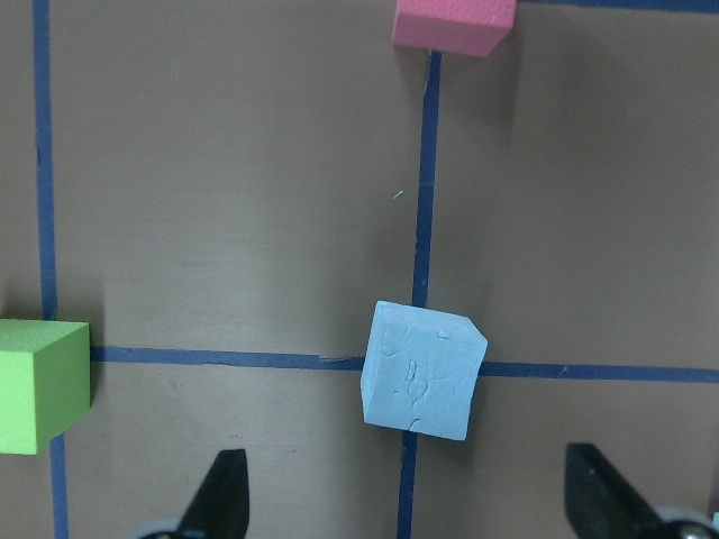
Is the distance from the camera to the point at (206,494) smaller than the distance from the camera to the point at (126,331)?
yes
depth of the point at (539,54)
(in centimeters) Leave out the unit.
32.3
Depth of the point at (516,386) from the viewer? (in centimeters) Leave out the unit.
35.5
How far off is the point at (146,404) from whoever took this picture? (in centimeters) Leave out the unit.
35.4
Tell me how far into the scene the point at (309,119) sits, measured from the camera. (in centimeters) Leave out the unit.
32.7
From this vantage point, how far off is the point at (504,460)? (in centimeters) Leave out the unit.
36.3
